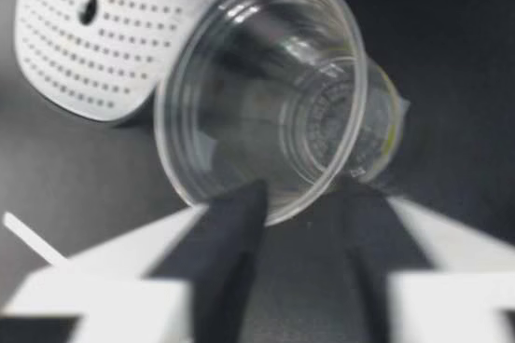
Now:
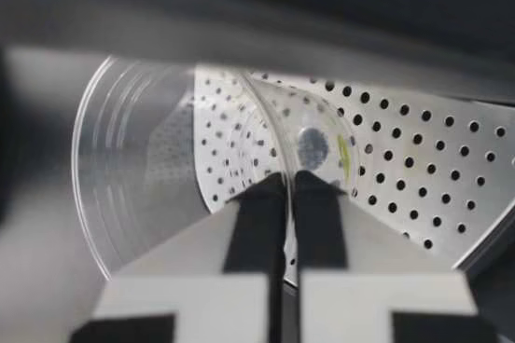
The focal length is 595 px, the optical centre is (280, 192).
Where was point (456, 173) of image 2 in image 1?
[166, 9]
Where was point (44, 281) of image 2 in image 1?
out of view
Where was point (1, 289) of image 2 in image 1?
out of view
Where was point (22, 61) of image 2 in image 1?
out of view
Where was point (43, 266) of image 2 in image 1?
out of view
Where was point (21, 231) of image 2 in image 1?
out of view
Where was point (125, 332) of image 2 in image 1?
on the gripper
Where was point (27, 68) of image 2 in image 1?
out of view
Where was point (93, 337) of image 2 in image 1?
on the gripper
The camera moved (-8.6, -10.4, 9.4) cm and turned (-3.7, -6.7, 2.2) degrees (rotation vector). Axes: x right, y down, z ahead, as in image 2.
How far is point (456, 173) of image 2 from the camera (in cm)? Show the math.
Same point in image 1: (166, 9)
Lens distortion: small
Corrected for the turn = (166, 9) rotated by (3.7, 6.7, -2.2) degrees = (227, -27)
Parallax in x = 227 - 456 = -229 px
Pixels from centre = 227 - 280 = -53 px
Depth = (focal length * move right - pixels from centre * move ahead) / parallax = (595 * (-8.6) - (-53) * 9.4) / (-229) = (-5117 - (-498.2)) / (-229) = -4618.8 / (-229) = 20.2 cm
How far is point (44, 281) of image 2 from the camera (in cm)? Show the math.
Same point in image 1: out of view, so can't triangulate
Estimated depth ≈ 46.7 cm
